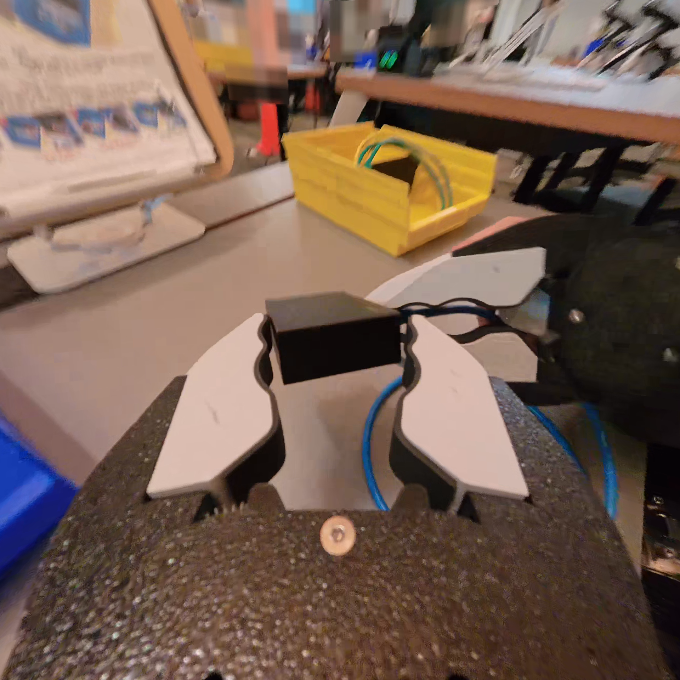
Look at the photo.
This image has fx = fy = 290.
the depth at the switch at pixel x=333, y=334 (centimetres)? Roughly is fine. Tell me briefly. From where the picture was taken, the switch at pixel x=333, y=334 is about 12 cm away.
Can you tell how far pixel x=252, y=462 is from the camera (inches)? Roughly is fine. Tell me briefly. Along the camera's viewing axis, pixel x=252, y=462 is 3 in out.
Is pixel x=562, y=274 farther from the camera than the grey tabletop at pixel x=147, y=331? no
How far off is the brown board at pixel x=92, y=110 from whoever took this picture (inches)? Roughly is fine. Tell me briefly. In camera coordinates, the brown board at pixel x=92, y=110 has a depth of 12 in.
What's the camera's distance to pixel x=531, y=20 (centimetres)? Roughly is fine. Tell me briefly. In camera coordinates, pixel x=531, y=20 has a depth of 80 cm.
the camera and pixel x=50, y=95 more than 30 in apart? no
